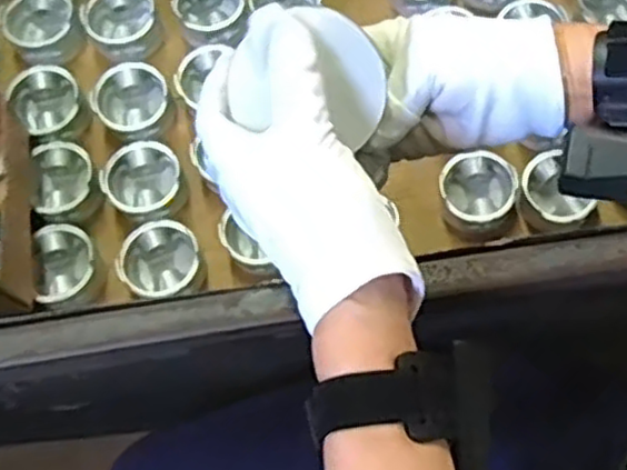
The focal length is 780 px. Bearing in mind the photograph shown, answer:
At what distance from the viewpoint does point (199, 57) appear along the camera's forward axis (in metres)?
0.85

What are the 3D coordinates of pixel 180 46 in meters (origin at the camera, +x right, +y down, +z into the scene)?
(-0.150, -0.215, 0.884)

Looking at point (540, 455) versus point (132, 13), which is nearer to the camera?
point (540, 455)

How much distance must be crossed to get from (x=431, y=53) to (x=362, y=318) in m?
0.15

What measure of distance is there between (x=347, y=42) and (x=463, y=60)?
0.208 feet

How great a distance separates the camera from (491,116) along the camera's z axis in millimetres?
405

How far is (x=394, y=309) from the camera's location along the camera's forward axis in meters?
0.34

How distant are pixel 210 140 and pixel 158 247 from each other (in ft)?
1.45

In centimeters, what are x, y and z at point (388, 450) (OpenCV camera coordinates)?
(3.0, 8.4, 31.1)

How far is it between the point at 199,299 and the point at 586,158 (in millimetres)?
205

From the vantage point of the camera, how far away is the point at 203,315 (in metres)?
0.40

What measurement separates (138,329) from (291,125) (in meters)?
0.13

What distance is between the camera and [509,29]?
15.63 inches

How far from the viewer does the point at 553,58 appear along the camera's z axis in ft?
1.27

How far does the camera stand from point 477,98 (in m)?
0.40

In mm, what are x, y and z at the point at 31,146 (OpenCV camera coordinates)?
(-293, -95, 841)

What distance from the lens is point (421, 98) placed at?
39.9cm

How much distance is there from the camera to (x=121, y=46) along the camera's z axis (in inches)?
34.72

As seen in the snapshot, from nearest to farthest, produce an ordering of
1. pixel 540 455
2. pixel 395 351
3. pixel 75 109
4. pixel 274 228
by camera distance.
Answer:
pixel 395 351 < pixel 274 228 < pixel 540 455 < pixel 75 109

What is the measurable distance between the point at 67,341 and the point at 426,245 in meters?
0.49

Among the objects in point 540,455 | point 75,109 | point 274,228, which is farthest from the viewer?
point 75,109

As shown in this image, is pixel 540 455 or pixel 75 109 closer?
pixel 540 455

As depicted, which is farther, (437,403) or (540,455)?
(540,455)
